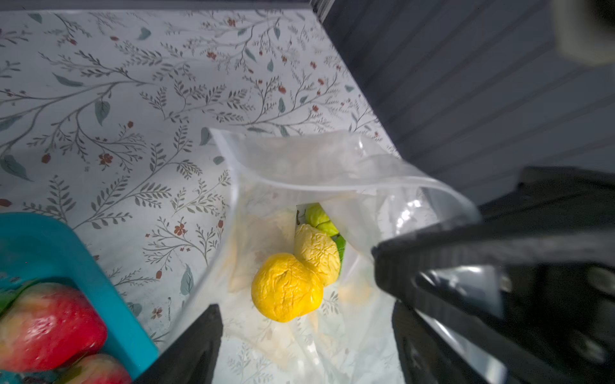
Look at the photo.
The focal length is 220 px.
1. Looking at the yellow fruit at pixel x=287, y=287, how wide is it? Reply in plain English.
Edge to edge, the yellow fruit at pixel x=287, y=287 spans 0.059 m.
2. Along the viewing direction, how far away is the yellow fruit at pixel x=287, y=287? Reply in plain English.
The camera sees the yellow fruit at pixel x=287, y=287 at a depth of 0.188 m.
